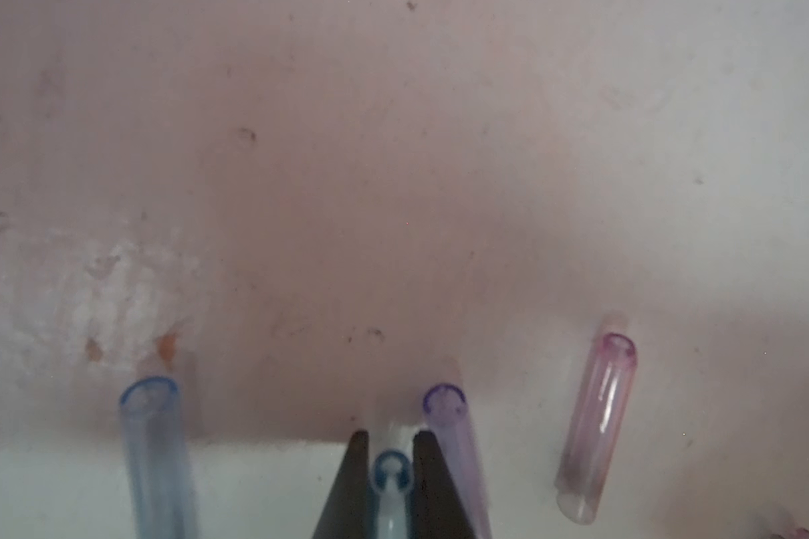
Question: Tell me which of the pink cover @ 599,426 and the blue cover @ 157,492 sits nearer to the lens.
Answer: blue cover

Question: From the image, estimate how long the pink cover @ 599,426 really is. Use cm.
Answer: 5.2

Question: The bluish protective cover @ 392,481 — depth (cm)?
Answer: 9.4

